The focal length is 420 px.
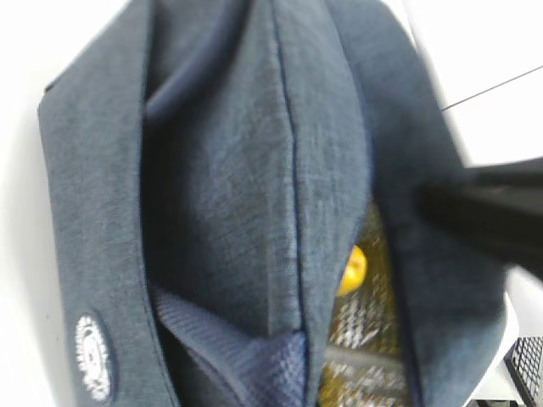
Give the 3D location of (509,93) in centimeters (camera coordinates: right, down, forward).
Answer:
(37.8, -15.3, 67.0)

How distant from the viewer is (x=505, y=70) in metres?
0.666

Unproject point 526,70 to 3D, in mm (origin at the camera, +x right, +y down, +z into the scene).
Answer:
(392, -183, 648)

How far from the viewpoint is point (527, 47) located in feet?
2.098

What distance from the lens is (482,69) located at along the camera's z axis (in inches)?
27.14

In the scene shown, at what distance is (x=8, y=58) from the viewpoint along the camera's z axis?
28.6 cm

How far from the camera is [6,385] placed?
0.235 meters

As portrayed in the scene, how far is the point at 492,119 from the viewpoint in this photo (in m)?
0.693

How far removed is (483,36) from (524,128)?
162mm

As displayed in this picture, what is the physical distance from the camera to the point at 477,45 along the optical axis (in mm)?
688

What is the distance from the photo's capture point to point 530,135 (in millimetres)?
659

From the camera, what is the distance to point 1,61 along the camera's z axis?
0.284 metres

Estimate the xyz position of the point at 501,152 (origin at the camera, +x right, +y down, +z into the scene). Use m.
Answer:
(0.376, -0.062, 0.691)

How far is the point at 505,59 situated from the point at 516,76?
3.2 cm
